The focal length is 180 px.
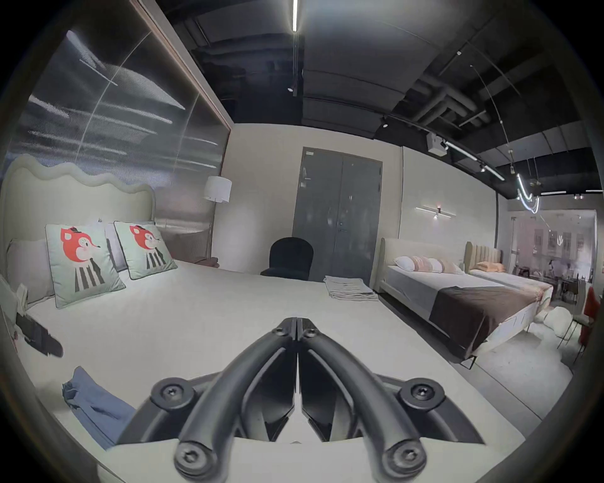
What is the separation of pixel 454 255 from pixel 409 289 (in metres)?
1.908

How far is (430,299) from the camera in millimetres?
1491

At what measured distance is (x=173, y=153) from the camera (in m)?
1.486

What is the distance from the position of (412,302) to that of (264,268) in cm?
221.2

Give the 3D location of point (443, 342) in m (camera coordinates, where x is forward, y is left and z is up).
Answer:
(1.146, -1.322, -0.932)

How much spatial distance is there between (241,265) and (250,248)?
1.057ft

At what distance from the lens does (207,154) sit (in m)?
2.231

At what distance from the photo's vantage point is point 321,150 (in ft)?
9.143

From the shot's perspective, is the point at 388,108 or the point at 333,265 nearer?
the point at 388,108

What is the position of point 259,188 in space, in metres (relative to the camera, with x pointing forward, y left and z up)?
(2.780, 0.701, 0.875)

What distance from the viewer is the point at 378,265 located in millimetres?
2896

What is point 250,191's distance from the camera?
9.098ft

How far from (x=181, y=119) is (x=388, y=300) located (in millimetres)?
3664

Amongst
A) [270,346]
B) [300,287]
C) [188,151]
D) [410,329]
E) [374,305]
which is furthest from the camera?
[188,151]

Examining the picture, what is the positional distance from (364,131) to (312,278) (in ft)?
8.894

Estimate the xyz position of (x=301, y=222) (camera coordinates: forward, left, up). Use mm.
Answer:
(2854, 13, 315)

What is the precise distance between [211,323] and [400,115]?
3.174 metres

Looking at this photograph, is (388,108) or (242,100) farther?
(242,100)

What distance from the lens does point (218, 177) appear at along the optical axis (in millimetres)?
1995

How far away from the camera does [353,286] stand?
1153 mm

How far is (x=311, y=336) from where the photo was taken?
8.6cm

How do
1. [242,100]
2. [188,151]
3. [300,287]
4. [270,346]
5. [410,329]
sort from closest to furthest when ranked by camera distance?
[270,346], [410,329], [300,287], [188,151], [242,100]

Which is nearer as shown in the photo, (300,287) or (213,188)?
(300,287)
